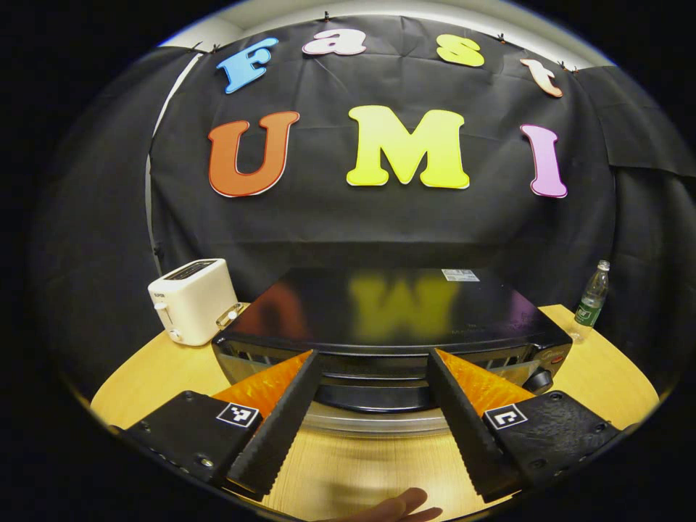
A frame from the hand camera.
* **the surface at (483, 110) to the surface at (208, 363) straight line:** 0.983 m
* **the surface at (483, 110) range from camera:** 0.456 m
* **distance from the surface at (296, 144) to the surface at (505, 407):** 0.664 m
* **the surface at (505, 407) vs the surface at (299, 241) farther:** the surface at (299, 241)
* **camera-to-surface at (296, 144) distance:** 0.534 m
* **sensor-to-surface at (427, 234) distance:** 0.557 m
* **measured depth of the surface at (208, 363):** 0.340 m
